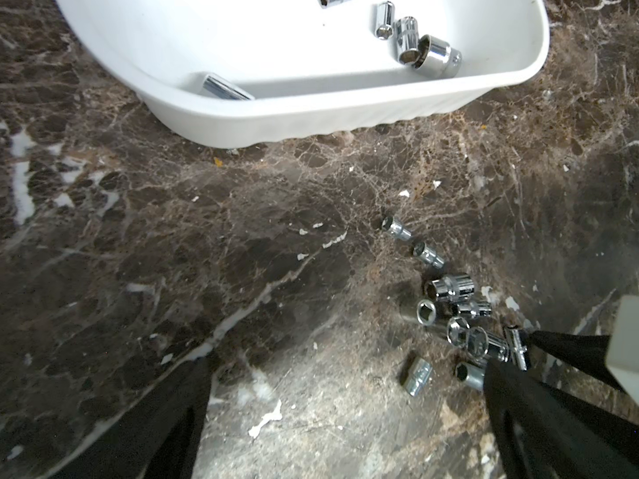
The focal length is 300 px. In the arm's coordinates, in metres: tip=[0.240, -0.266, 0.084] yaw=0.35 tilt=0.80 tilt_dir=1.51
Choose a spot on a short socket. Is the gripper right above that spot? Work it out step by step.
Short socket: pixel (415, 375)
Going straight down, the gripper lands at: (301, 341)
Gap right in the picture ≈ 0.065 m
Gap up in the picture ≈ -0.020 m
Picture right, in the arm's axes = (cos(yaw), sin(yaw)) = (cos(0.35), sin(0.35)) = (0.939, 0.343)
Picture up, in the arm's axes = (-sin(yaw), cos(yaw)) = (-0.343, 0.939)
Move = gap right * picture right + gap up * picture up = 0.065 * (0.939, 0.343) + (-0.020) * (-0.343, 0.939) = (0.068, 0.004) m
Target = tip + move = (0.240, -0.266) + (0.068, 0.004) = (0.308, -0.262) m
Length of the move = sqrt(0.068^2 + 0.004^2) = 0.068 m
Lined up (within 0.02 m)? 0.068 >= 0.02, so no
